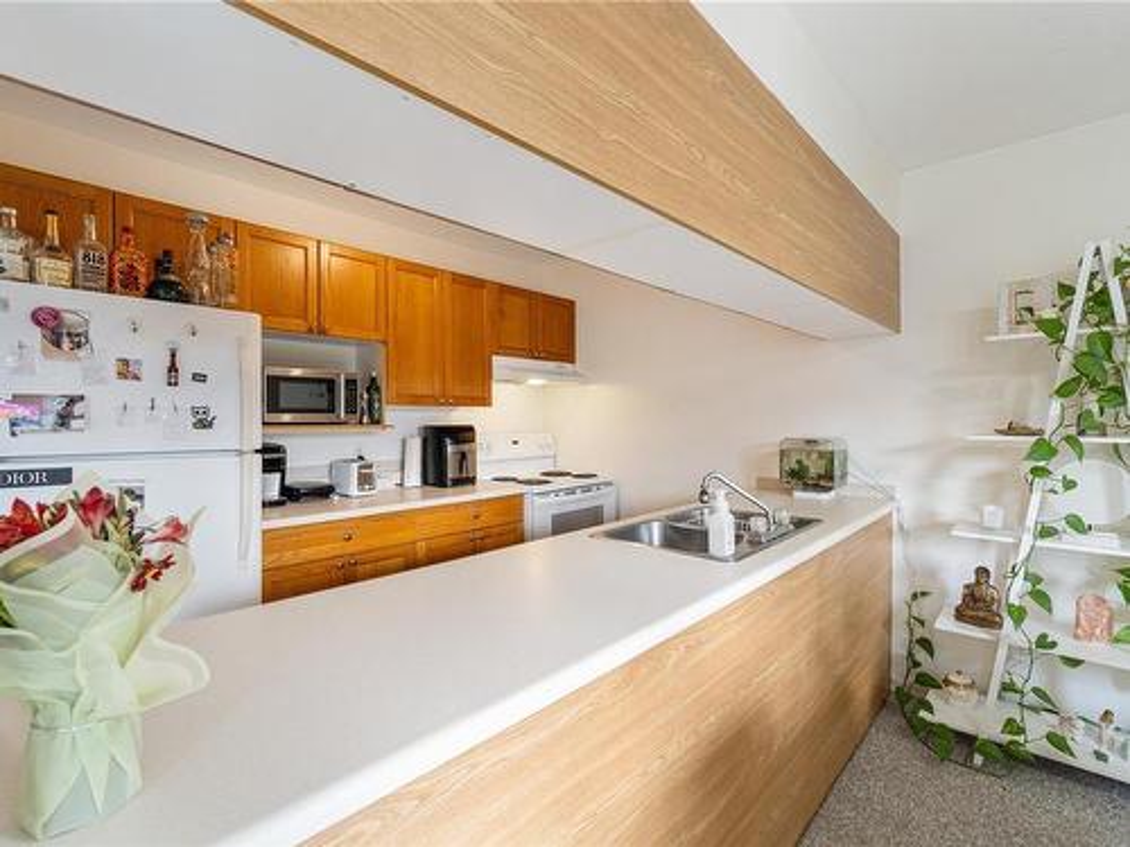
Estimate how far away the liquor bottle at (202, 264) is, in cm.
221.7
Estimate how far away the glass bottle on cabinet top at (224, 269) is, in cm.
230.7
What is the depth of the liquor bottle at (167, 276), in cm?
203.2
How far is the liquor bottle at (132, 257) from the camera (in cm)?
198.9
